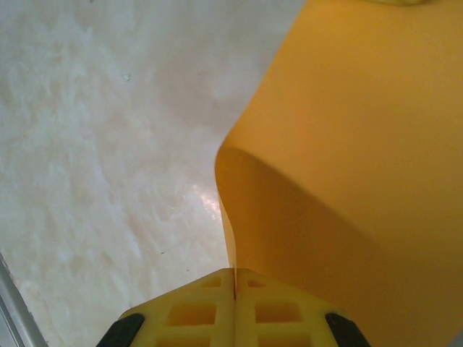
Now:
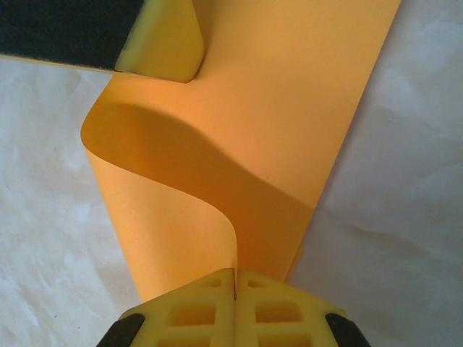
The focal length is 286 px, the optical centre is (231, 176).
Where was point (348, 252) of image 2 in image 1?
out of view
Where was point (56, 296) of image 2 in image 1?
[168, 232]
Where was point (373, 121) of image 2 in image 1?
out of view
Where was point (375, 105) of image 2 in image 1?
out of view
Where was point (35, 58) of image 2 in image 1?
moved
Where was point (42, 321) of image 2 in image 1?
[145, 254]
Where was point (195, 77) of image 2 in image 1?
[428, 1]
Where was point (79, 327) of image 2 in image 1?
[188, 269]
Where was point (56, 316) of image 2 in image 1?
[162, 252]
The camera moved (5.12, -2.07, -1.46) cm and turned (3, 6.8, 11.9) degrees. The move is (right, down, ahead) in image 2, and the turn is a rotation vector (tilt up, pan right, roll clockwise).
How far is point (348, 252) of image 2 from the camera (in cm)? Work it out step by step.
Same point in image 1: out of view, so can't triangulate
Depth by eye ≈ 9.5 cm
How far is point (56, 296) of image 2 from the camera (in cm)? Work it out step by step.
Same point in image 1: (168, 232)
Lens distortion: small
Without the rotation = (168, 232) rotated by (-3, -6.8, -11.9) degrees = (146, 266)
Parallax in x = 146 - 56 = 90 px
Pixels from centre = 146 - 231 = -85 px
Depth = (focal length * move right - pixels from centre * move ahead) / parallax = (286 * 5.12 - (-85) * (-1.46)) / 90 = (1464.32 - 124.1) / 90 = 1340.22 / 90 = 14.9 cm
